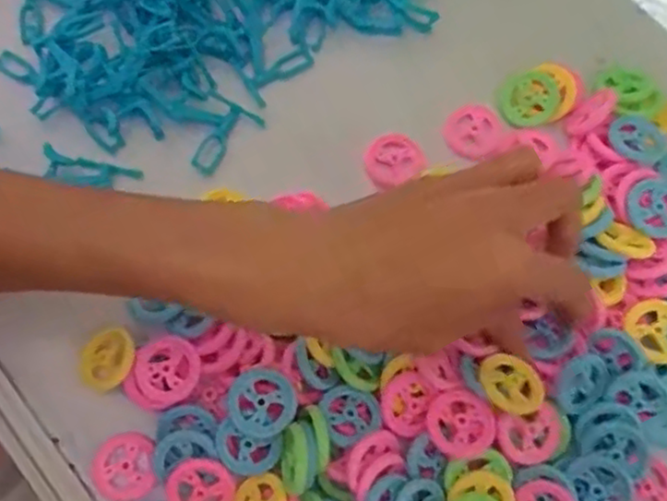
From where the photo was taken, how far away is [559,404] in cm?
31.6

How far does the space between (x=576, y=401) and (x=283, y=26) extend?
0.247 metres

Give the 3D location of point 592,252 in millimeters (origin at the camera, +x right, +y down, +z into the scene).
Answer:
(123, 1, 330)

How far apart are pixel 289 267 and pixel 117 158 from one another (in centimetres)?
15.3

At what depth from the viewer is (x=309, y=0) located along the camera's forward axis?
0.384 m

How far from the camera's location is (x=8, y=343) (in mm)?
347

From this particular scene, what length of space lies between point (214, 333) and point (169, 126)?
11.7 cm

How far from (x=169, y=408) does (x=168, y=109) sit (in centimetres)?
15.7

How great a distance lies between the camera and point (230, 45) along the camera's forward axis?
376 mm

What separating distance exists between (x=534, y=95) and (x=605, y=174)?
5.7cm

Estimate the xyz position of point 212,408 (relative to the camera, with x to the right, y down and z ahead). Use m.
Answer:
(-0.056, 0.073, 0.322)

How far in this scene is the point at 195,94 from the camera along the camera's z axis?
37.3 cm

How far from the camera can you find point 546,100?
36.7cm

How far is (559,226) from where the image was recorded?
29.8 centimetres

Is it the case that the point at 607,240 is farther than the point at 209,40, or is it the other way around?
the point at 209,40

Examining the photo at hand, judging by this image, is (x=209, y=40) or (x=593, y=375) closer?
(x=593, y=375)

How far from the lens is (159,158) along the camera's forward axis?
36.3cm

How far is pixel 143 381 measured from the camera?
0.318 meters

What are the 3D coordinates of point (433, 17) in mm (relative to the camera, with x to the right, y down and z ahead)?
(55, -127, 382)
